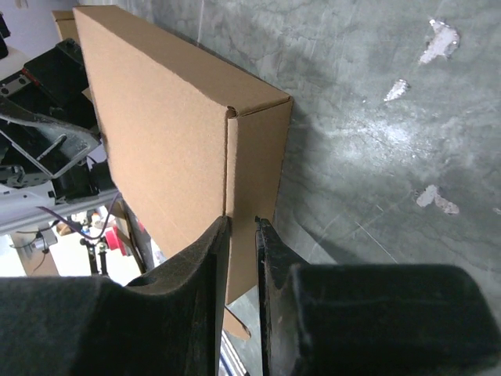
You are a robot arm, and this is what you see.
Prompt: Is the target, the cardboard at column 193, row 128, left or right of where the fingers are?
1) left 2) right
Response: 1) left

Prompt: how far till the fingertips are even with the cardboard at column 193, row 128
1) 27 millimeters 2) 56 millimeters 3) 39 millimeters 4) 81 millimeters
Response: 1) 27 millimeters

